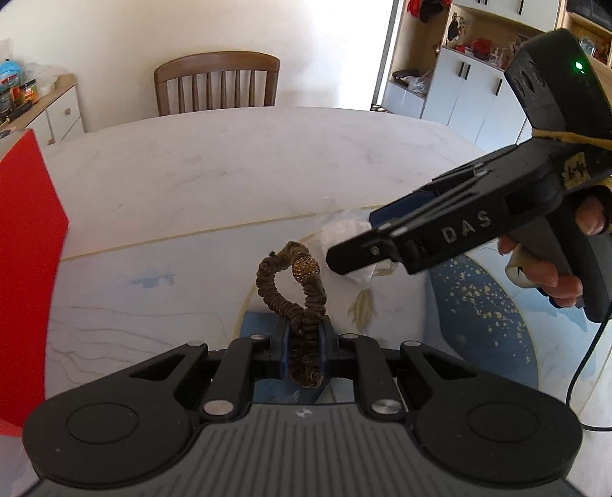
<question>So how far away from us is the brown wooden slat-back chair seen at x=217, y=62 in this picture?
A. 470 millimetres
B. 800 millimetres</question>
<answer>B</answer>
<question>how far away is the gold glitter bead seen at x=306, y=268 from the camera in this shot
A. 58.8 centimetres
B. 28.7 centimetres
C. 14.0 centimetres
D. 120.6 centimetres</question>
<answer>C</answer>
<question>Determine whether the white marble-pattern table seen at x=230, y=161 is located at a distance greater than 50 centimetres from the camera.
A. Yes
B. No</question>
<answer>B</answer>
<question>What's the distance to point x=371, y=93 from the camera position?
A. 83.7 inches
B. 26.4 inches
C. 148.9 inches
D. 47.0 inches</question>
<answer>D</answer>
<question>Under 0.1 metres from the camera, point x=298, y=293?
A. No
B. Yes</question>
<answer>A</answer>
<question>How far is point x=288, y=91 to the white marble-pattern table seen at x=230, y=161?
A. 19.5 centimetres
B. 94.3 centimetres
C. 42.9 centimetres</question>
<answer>B</answer>
